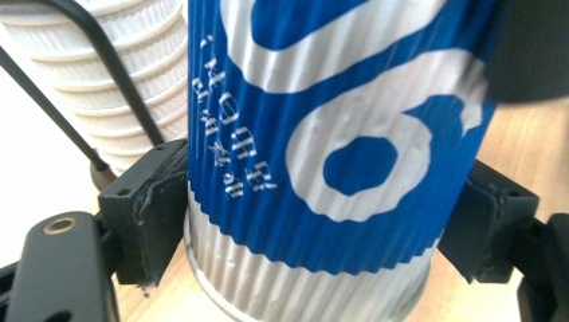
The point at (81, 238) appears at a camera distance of 2.4 in.
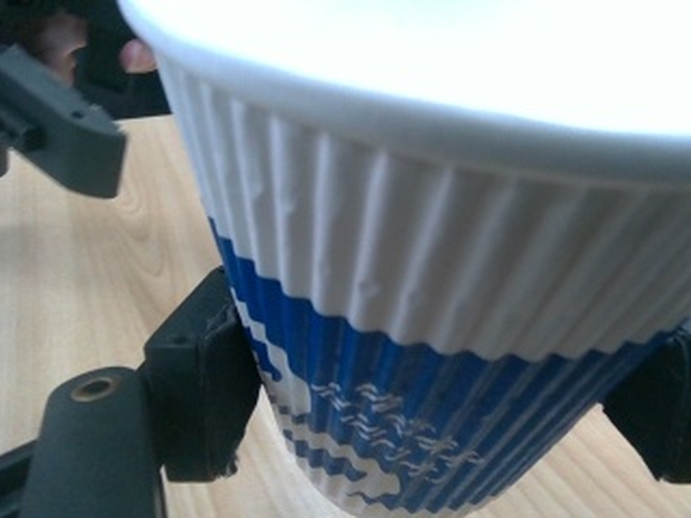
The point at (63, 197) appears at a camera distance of 13.6 in.
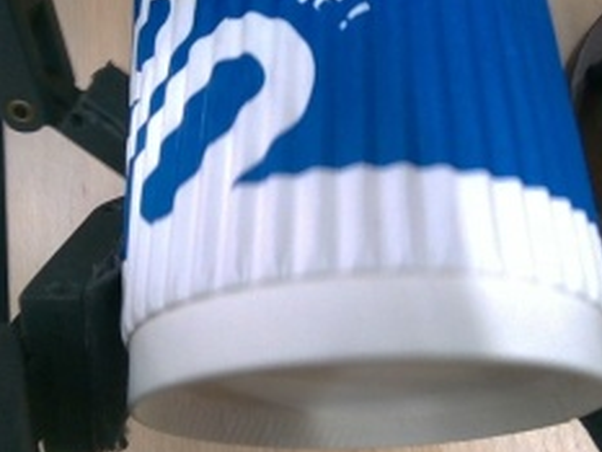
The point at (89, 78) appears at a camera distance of 8.0 in.
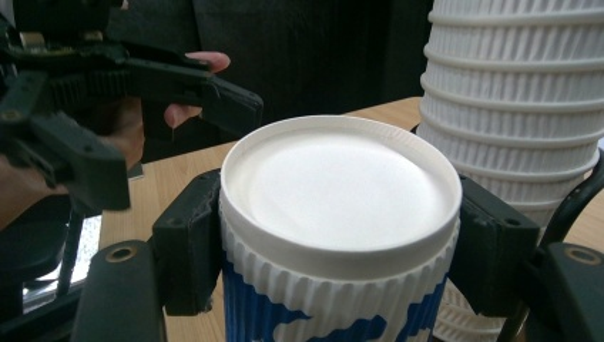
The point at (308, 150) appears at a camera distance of 3.0 in.
